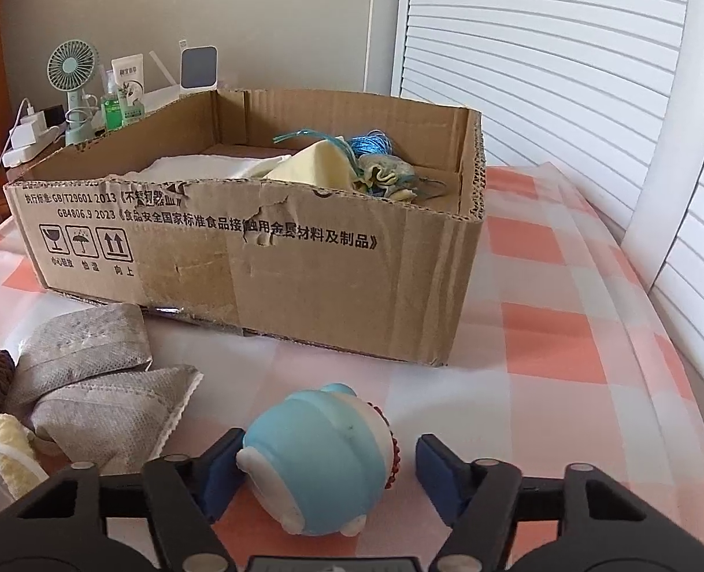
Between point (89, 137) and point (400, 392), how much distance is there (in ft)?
2.63

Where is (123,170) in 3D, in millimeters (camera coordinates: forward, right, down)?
(289, -171, -93)

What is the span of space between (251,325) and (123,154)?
0.637 ft

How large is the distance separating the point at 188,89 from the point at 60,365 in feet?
2.13

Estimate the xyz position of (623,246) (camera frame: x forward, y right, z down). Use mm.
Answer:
(335, 246, -43)

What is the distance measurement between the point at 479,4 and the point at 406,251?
622 mm

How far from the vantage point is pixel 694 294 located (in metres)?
0.26

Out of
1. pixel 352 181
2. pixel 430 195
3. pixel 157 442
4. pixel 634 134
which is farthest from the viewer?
pixel 634 134

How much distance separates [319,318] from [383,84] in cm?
91.7

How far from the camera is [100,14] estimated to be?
689 millimetres

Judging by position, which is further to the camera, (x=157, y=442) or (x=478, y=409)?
(x=478, y=409)

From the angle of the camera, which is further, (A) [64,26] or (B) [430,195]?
(A) [64,26]

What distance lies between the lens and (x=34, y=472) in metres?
0.11

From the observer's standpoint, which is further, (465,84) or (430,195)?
(465,84)

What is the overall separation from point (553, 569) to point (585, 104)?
1.618 ft

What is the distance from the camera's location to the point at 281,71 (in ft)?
2.96

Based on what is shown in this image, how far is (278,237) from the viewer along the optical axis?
167 millimetres

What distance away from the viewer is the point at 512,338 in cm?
21.5

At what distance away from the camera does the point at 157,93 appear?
778 mm

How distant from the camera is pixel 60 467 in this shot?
13.6cm

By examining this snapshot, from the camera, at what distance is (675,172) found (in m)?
0.27

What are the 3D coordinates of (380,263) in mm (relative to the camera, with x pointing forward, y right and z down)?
(163, 11, -9)

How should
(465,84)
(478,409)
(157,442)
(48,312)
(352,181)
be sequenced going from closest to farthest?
(157,442) < (478,409) < (48,312) < (352,181) < (465,84)
